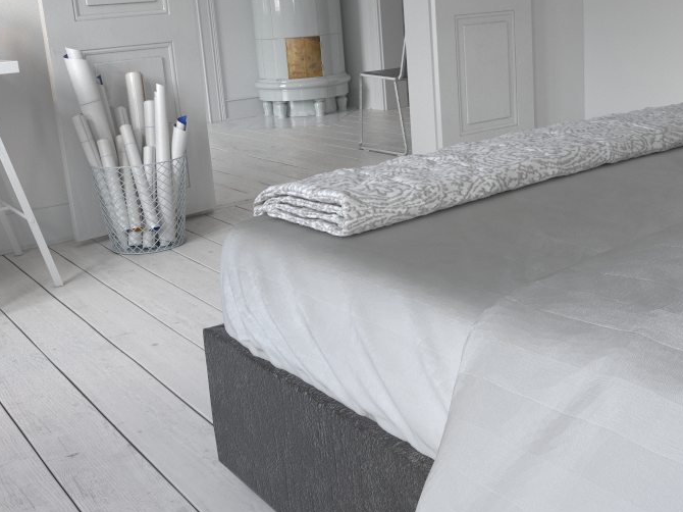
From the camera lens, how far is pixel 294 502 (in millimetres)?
1523

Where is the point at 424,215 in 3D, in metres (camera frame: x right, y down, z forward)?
(0.14, -0.07, 1.48)

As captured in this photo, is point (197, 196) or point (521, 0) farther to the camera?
point (521, 0)

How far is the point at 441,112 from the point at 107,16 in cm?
181

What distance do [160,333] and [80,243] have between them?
127cm

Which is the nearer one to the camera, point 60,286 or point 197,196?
point 60,286

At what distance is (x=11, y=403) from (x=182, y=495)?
0.70 meters

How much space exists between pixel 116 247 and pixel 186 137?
52cm

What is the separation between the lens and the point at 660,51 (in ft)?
15.7

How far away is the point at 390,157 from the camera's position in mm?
5130

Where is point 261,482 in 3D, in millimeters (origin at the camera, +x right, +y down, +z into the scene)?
(-142, 402, 1628)

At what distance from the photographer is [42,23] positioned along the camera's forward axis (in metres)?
3.45

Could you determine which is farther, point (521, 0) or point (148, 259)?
point (521, 0)

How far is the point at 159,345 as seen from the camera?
2543mm

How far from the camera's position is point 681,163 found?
1.62 meters

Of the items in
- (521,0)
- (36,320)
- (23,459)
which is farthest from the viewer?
(521,0)

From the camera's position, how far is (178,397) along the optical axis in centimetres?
221

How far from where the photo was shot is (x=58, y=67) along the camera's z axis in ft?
11.5

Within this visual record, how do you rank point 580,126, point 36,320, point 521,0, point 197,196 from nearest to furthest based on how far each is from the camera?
point 580,126
point 36,320
point 197,196
point 521,0

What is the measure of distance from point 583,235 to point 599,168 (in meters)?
0.41

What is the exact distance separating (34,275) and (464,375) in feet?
8.59

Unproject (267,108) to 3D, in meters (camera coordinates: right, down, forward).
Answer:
(-0.61, -1.22, 7.44)

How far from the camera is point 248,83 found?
7431mm
